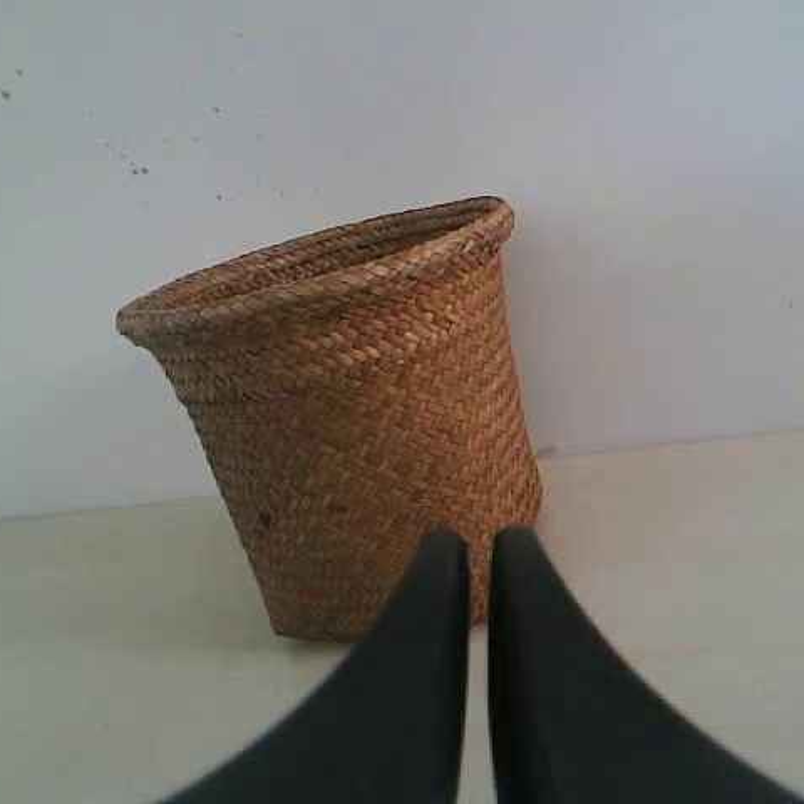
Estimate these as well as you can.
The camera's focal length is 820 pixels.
[request] How far must the arm move sideways so the gripper is aligned with the wicker basket located at x=337, y=360?
[reply] Left by 7.3cm.
[request] Still short of the wicker basket located at x=337, y=360 after the jaws advance 78cm straight ahead?
[reply] No.
